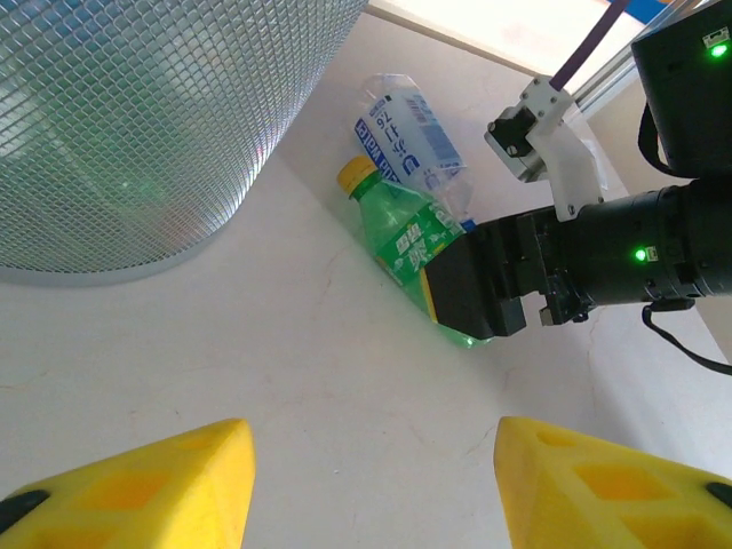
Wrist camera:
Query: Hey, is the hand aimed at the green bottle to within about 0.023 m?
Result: nope
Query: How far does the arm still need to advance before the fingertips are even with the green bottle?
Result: 0.220 m
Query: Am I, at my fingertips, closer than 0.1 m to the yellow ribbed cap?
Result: nope
